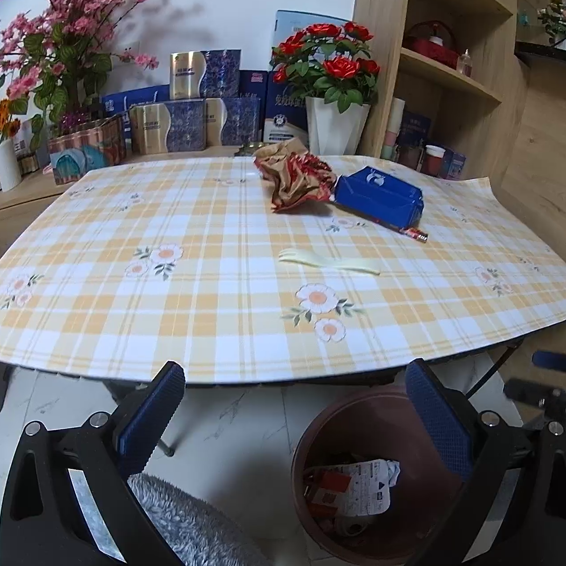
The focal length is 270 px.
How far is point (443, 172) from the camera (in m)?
0.832
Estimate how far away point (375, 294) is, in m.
0.271
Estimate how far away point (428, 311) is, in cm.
26.0
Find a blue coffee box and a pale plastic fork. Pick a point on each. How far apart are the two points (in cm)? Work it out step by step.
Blue coffee box: pixel (372, 193), depth ~ 37.1 cm
Pale plastic fork: pixel (291, 255), depth ~ 30.2 cm
Difference across the image ~ 15.5 cm
Depth difference = 37.1 - 30.2 = 6.9 cm
Total distance = sqrt(difference across the image**2 + depth difference**2) = sqrt(15.5**2 + 6.9**2) = 17.0 cm
